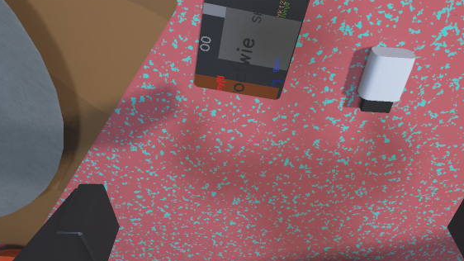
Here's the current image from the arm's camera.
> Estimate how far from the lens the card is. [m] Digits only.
0.191
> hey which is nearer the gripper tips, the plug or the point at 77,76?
plug
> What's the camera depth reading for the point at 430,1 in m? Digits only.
0.182
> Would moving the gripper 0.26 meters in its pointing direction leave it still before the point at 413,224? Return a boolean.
False
